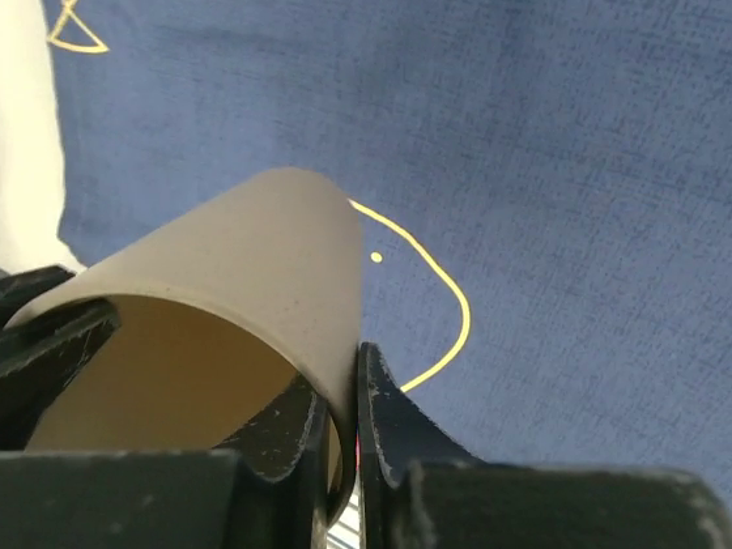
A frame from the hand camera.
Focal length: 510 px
Question: How far does the spot at pixel <676, 111> sit from the spot at pixel <83, 396>?
1) 23.2 centimeters
2) 11.5 centimeters
Answer: 1) 23.2 centimeters

Question: Which sits further from the lens, the spot at pixel <83, 396> or the spot at pixel <639, 332>?
1) the spot at pixel <639, 332>
2) the spot at pixel <83, 396>
Answer: 1) the spot at pixel <639, 332>

Question: Which lies at the greater depth: the spot at pixel <592, 133> or the spot at pixel <641, 415>?
1) the spot at pixel <592, 133>
2) the spot at pixel <641, 415>
Answer: 2) the spot at pixel <641, 415>

Question: Which is closer to the camera if you compare the spot at pixel <73, 83> and the spot at pixel <522, 216>?
1) the spot at pixel <73, 83>
2) the spot at pixel <522, 216>
Answer: 2) the spot at pixel <522, 216>

